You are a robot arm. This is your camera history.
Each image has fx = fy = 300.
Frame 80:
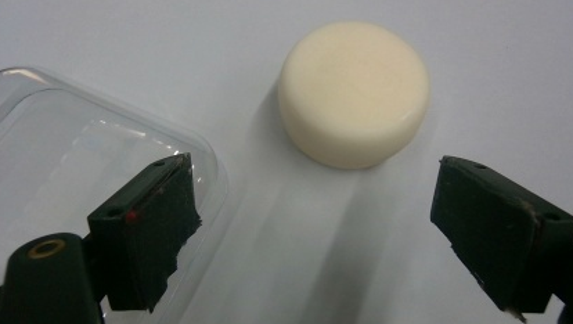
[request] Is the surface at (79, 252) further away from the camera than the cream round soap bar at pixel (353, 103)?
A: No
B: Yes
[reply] A: No
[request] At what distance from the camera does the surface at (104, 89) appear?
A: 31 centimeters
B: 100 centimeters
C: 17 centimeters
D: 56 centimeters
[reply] C: 17 centimeters
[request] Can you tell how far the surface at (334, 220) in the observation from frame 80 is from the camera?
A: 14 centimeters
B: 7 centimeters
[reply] A: 14 centimeters
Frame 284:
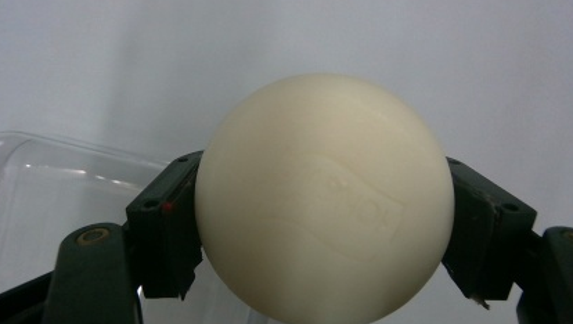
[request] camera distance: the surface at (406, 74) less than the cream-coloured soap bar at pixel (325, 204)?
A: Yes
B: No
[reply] B: No
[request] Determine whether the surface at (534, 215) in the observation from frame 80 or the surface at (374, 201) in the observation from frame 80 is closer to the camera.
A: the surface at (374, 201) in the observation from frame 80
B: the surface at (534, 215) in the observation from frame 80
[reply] B: the surface at (534, 215) in the observation from frame 80
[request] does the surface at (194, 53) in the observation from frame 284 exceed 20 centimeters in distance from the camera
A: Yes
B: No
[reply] B: No
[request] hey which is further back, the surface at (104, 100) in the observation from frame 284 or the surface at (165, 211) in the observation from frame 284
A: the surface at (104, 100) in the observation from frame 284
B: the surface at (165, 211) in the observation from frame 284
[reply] A: the surface at (104, 100) in the observation from frame 284
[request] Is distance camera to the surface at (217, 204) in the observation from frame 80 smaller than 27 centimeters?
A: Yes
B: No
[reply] A: Yes
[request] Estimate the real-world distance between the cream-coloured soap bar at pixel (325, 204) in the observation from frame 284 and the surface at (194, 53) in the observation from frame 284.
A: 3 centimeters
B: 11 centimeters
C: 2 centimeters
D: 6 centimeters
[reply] B: 11 centimeters
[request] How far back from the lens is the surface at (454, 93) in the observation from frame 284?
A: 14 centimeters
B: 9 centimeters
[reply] A: 14 centimeters
